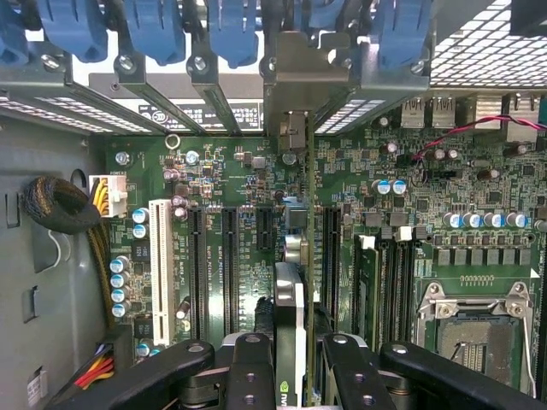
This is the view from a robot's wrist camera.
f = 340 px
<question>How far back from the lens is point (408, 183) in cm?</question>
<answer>Around 20.7 centimetres</answer>
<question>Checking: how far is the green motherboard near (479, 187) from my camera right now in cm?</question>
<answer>Around 20.9 centimetres</answer>
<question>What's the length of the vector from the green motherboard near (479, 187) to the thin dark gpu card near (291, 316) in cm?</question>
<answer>Around 15.6 centimetres</answer>
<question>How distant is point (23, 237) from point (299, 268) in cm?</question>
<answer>Around 12.1 centimetres</answer>
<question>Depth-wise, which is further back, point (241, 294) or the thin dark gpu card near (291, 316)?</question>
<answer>Point (241, 294)</answer>
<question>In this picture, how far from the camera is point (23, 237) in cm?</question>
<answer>Around 14.4 centimetres</answer>
